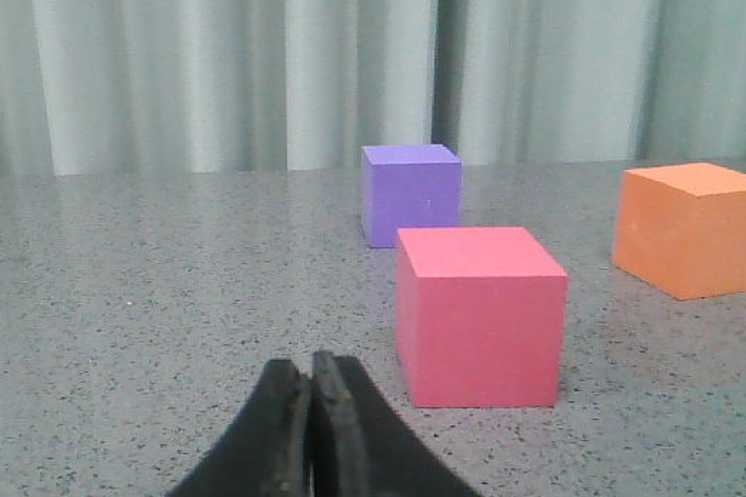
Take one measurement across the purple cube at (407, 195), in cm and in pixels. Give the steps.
Real span ≈ 6.4 cm
Opposite edges: (363, 196), (458, 194)
Span in pixels = √((458 − 363)² + (196 − 194)²) = 95 px
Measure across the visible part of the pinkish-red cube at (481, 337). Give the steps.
Real span ≈ 8.1 cm
Opposite edges: (481, 227), (481, 406)
Span in pixels = 406 − 227 = 179 px
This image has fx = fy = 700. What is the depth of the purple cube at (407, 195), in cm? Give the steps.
Depth = focal length × real span ÷ span in pixels = 700 × 6.4 ÷ 95 = 47.2 cm
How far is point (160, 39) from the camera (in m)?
0.662
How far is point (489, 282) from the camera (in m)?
0.277
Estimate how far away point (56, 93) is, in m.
0.656
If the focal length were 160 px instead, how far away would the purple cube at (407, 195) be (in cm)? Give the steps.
Depth = focal length × real span ÷ span in pixels = 160 × 6.4 ÷ 95 = 10.8 cm
